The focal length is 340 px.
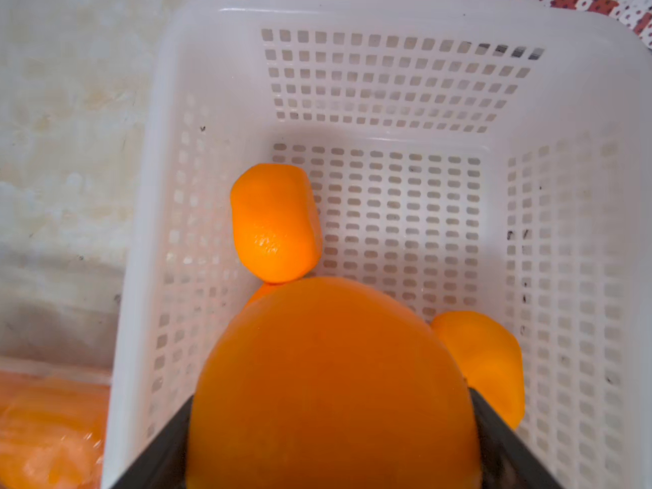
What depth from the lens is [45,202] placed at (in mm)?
280

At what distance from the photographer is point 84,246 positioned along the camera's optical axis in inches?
10.97

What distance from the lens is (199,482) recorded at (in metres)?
0.066

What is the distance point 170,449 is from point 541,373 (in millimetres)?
239

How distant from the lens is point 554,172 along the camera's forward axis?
226 mm

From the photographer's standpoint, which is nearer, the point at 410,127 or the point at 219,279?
the point at 219,279

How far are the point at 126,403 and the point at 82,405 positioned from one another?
0.071 m

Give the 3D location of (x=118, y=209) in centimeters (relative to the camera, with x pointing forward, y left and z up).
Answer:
(28.1, 17.5, 2.8)

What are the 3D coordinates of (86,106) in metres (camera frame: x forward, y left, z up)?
(0.286, 0.210, 0.113)

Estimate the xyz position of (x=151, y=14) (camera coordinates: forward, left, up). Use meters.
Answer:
(0.292, 0.158, 0.194)

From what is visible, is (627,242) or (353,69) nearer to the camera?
(627,242)

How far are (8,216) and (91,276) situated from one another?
87mm

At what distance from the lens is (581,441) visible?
0.196 m

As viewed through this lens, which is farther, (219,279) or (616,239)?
(219,279)

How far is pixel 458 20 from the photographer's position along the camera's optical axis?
7.34 inches

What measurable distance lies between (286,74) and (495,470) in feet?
0.750

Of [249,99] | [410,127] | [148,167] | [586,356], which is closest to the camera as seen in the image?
[148,167]

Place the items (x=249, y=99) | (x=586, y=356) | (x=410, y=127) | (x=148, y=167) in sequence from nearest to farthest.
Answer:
(x=148, y=167) → (x=586, y=356) → (x=249, y=99) → (x=410, y=127)

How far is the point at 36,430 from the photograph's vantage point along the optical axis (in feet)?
0.680

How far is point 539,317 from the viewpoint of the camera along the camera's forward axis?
233mm

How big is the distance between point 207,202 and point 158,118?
0.183 feet

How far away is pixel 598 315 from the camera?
0.191 metres

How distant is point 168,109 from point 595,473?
0.289 m
